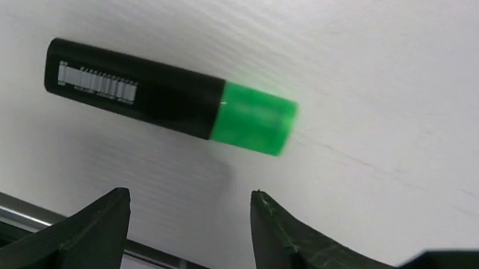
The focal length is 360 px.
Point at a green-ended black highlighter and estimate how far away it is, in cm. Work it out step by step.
Pixel: (192, 103)
Edge pixels: (46, 61), (290, 131)
Size in the image = √((290 − 46)² + (131 − 61)²) = 254 px
Physical size ≈ 10.3 cm
Distance from the camera = focal length × physical size / size in the image = 360 × 10.3 / 254 = 14.6 cm
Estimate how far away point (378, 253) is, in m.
0.206
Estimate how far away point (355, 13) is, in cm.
14.4
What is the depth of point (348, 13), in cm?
14.4
